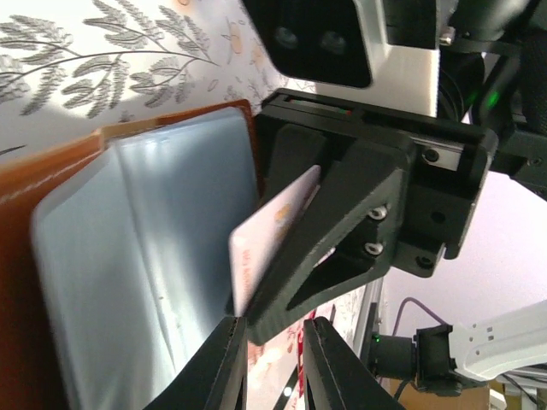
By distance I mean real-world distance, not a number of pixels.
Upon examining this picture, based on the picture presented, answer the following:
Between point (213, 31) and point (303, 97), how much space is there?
0.051 m

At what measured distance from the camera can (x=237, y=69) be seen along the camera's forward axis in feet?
0.618

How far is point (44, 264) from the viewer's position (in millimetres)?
85

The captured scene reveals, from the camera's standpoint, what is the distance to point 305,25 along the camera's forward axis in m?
0.116

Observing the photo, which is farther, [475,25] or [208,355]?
[475,25]

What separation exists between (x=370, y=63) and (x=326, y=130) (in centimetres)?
3.2

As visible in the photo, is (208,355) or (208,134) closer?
(208,355)

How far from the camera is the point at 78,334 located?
0.304ft

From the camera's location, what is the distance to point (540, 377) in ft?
2.544

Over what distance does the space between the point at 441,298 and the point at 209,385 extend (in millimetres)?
886

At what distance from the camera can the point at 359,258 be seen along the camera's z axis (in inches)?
6.28

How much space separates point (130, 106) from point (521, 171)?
19.3cm

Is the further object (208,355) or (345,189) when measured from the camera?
(345,189)

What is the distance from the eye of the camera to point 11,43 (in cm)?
8.2

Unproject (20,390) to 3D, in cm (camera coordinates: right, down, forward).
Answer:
(-5.7, 4.2, 8.3)

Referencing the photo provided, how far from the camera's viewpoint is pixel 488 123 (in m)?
0.202

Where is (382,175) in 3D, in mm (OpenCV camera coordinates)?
(37, -10, 127)

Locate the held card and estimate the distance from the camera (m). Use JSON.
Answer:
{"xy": [269, 226], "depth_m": 0.119}

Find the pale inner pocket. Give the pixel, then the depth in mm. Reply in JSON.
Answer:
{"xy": [137, 239], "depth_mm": 115}
